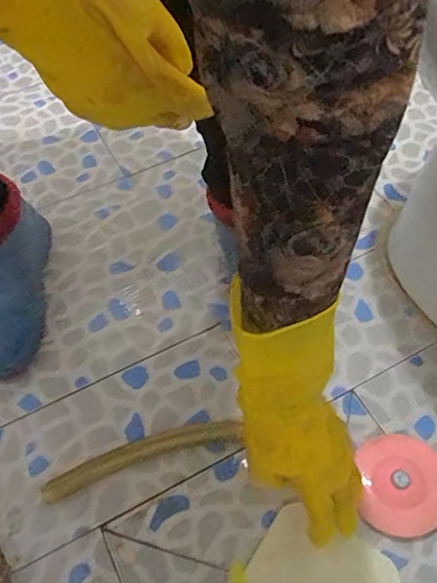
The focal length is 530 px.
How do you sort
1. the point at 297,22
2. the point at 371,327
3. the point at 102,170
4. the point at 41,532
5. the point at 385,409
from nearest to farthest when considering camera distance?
the point at 297,22 < the point at 41,532 < the point at 385,409 < the point at 371,327 < the point at 102,170

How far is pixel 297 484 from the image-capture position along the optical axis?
0.40 metres

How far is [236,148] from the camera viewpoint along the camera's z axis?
275 mm

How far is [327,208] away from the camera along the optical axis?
0.871ft

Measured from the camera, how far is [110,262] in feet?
2.29

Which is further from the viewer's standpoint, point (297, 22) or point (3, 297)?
point (3, 297)

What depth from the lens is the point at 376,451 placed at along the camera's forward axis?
1.716 feet

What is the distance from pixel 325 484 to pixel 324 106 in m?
0.29

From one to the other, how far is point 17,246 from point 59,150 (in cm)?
23.9

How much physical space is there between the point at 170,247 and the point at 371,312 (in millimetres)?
270

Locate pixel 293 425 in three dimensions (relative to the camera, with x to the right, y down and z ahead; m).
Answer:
(0.056, 0.100, 0.389)

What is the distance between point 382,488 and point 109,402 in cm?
29.8

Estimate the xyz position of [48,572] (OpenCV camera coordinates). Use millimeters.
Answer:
(-156, 258, 485)

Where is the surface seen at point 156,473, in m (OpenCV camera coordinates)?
(-0.062, 0.184, 0.533)

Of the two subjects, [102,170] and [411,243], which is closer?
[411,243]

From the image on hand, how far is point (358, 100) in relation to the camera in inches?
9.17

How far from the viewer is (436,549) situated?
476 mm

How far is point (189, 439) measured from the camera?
546 mm

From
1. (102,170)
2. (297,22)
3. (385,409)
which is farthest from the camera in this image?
(102,170)

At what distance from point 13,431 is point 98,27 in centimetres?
43.2

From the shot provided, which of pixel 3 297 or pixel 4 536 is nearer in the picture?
pixel 4 536

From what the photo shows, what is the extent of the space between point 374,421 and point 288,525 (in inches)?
5.49

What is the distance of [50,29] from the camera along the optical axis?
291 mm
